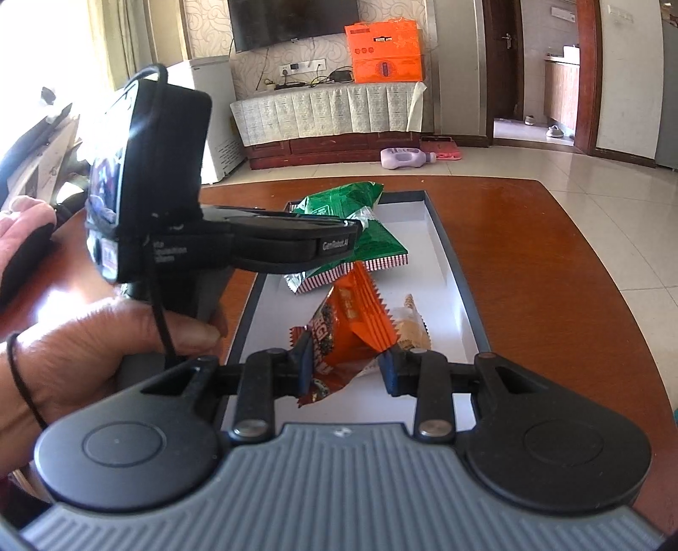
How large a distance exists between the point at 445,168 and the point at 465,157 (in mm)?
282

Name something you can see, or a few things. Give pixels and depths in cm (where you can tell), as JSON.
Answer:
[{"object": "white floor", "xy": [565, 181], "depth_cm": 151.7}, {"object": "green snack bag", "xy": [368, 229]}, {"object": "orange snack pack", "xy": [360, 321]}, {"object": "beige wrapped snack", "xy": [413, 331], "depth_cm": 19.7}, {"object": "red-striped packet", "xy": [321, 278], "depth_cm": 28.5}]

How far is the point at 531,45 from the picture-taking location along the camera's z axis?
2366 mm

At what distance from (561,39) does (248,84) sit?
132.58 inches

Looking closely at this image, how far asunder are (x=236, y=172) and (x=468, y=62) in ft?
5.94

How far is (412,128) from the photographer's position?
171.8 centimetres

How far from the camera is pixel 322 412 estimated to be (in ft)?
0.64

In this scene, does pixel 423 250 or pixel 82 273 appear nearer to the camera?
pixel 423 250

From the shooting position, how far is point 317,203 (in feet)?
1.00

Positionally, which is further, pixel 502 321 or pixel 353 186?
pixel 353 186

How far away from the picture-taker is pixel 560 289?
26.0 centimetres

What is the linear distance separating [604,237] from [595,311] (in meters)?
1.24

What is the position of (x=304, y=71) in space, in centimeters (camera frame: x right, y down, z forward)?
(-29.3, -138.2, 198.0)

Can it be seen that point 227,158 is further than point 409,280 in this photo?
Yes

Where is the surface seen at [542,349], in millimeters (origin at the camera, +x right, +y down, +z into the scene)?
(163, 71, 214)

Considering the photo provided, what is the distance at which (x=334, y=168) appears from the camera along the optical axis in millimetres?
1895

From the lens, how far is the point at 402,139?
5.917 ft

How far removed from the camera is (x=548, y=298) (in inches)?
10.08
